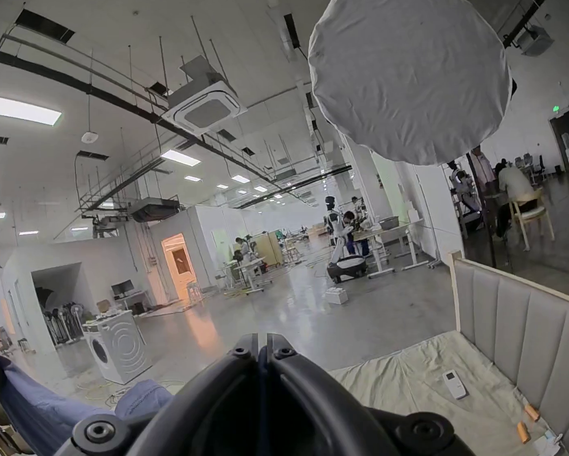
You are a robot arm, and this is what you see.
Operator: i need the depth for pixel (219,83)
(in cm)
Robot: 260.1 cm.
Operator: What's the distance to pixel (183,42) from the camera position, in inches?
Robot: 128.5 in.
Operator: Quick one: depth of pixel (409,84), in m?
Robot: 0.689 m.
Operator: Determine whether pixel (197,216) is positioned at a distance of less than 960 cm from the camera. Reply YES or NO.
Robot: YES.
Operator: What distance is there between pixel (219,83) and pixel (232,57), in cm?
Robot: 254.2 cm.
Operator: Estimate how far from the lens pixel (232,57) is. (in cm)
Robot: 421.5 cm.
